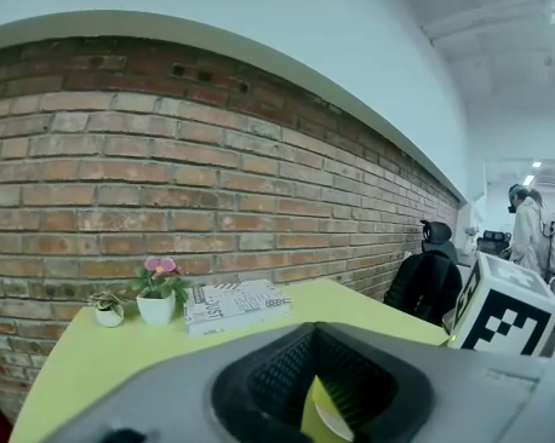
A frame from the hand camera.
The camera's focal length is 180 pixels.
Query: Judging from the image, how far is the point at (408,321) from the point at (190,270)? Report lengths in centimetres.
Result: 60 centimeters.
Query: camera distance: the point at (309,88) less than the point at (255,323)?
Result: No.
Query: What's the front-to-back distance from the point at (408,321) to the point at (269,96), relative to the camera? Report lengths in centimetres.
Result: 18 centimeters.
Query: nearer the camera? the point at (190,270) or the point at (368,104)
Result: The point at (190,270).
